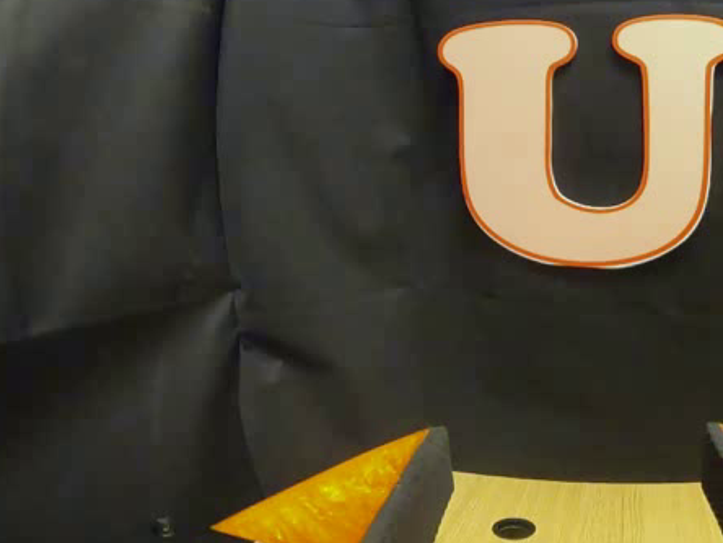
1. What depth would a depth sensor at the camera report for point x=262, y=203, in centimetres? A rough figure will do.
Around 68 cm.
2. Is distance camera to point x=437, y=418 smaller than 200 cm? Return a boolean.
true
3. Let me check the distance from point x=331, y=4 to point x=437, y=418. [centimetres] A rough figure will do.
About 67 cm, straight-line.
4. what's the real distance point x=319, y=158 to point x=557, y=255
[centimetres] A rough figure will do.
The distance is about 33 cm.
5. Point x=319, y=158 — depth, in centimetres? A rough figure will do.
67 cm from the camera.
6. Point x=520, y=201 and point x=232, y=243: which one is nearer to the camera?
Point x=520, y=201 is closer to the camera.
